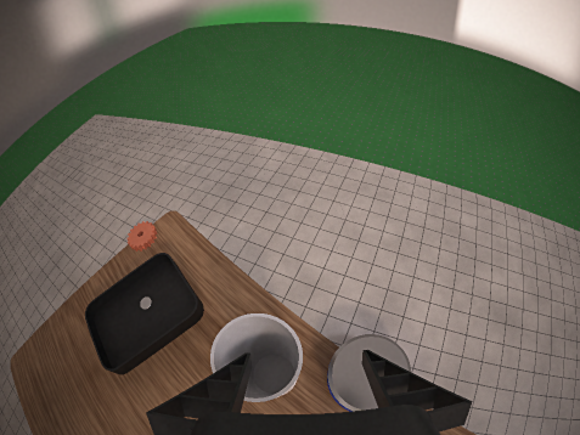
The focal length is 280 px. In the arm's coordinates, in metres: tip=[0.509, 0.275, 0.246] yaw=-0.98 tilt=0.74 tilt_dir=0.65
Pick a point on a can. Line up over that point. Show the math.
Can: pixel (352, 373)
Where the gripper would land if lowered straight down: (312, 385)
Error right in the image: about 0.039 m
Error up in the image: about 0.006 m
Image right, in the arm's axes = (cos(yaw), sin(yaw)) = (cos(-0.98), sin(-0.98)) = (0.557, -0.830)
Image up, in the arm's axes = (-sin(yaw), cos(yaw)) = (0.830, 0.557)
Move = error right * image right + error up * image up = 0.039 * (0.557, -0.830) + 0.006 * (0.830, 0.557) = (0.027, -0.029) m
Goal = tip + move = (0.509, 0.275) + (0.027, -0.029) = (0.536, 0.246) m
Distance to move = sqrt(0.027^2 + (-0.029)^2) = 0.040 m
Already lined up (within 0.02 m)? 0.040 >= 0.02, so no
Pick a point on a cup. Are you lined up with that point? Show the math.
Cup: pixel (264, 354)
Where the gripper would land if lowered straight down: (312, 385)
Error right in the image: about -0.051 m
Error up in the image: about 0.035 m
Image right, in the arm's axes = (cos(yaw), sin(yaw)) = (cos(-0.98), sin(-0.98)) = (0.557, -0.830)
Image up, in the arm's axes = (-sin(yaw), cos(yaw)) = (0.830, 0.557)
Move = error right * image right + error up * image up = -0.051 * (0.557, -0.830) + 0.035 * (0.830, 0.557) = (0.001, 0.062) m
Goal = tip + move = (0.509, 0.275) + (0.001, 0.062) = (0.510, 0.337) m
Distance to move = sqrt(0.001^2 + 0.062^2) = 0.062 m
Lined up (within 0.02 m)? 0.062 >= 0.02, so no
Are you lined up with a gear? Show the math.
Gear: pixel (141, 236)
Where the gripper would land if lowered straight down: (312, 385)
Error right in the image: about -0.258 m
Error up in the image: about 0.206 m
Image right, in the arm's axes = (cos(yaw), sin(yaw)) = (cos(-0.98), sin(-0.98)) = (0.557, -0.830)
Image up, in the arm's axes = (-sin(yaw), cos(yaw)) = (0.830, 0.557)
Move = error right * image right + error up * image up = -0.258 * (0.557, -0.830) + 0.206 * (0.830, 0.557) = (0.027, 0.329) m
Goal = tip + move = (0.509, 0.275) + (0.027, 0.329) = (0.536, 0.604) m
Distance to move = sqrt(0.027^2 + 0.329^2) = 0.330 m
Lined up (within 0.02 m)? 0.330 >= 0.02, so no
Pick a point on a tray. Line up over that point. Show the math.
Tray: pixel (138, 325)
Where the gripper would land if lowered straight down: (312, 385)
Error right in the image: about -0.226 m
Error up in the image: about 0.064 m
Image right, in the arm's axes = (cos(yaw), sin(yaw)) = (cos(-0.98), sin(-0.98)) = (0.557, -0.830)
Image up, in the arm's axes = (-sin(yaw), cos(yaw)) = (0.830, 0.557)
Move = error right * image right + error up * image up = -0.226 * (0.557, -0.830) + 0.064 * (0.830, 0.557) = (-0.073, 0.223) m
Goal = tip + move = (0.509, 0.275) + (-0.073, 0.223) = (0.436, 0.498) m
Distance to move = sqrt((-0.073)^2 + 0.223^2) = 0.235 m
Already lined up (within 0.02 m)? 0.235 >= 0.02, so no
